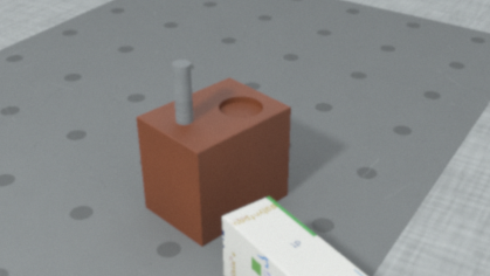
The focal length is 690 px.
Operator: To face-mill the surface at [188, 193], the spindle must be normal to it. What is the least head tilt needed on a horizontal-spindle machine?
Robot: 0 degrees
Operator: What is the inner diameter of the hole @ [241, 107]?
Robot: 2.2 centimetres
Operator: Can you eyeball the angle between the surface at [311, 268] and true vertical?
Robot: 90 degrees
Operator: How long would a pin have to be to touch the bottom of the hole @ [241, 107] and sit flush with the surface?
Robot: 0.3 centimetres
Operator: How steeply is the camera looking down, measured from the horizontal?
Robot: 32 degrees
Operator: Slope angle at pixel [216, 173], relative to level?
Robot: 90 degrees
